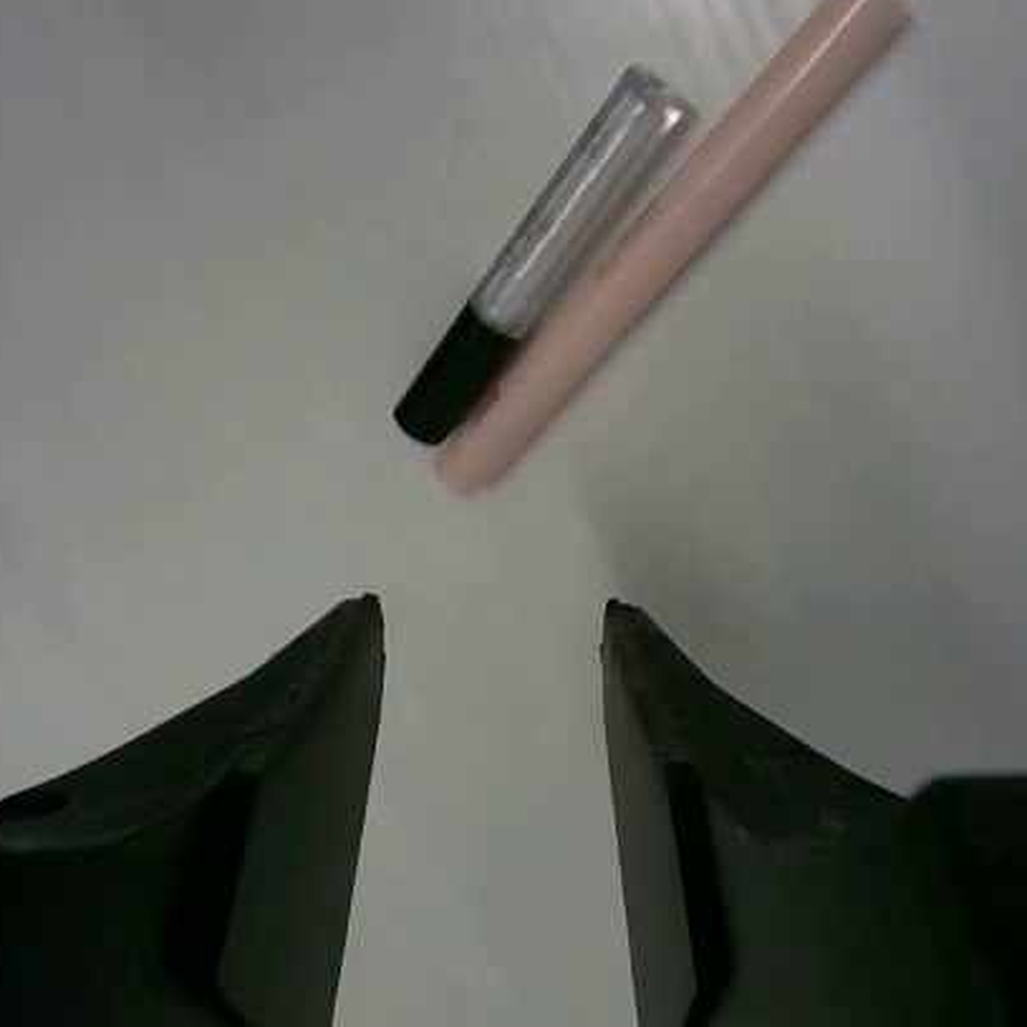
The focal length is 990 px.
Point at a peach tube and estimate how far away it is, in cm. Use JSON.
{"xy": [861, 16], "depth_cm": 17.1}
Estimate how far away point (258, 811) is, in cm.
8.6
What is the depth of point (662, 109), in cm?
18.7
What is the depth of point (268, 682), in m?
0.110
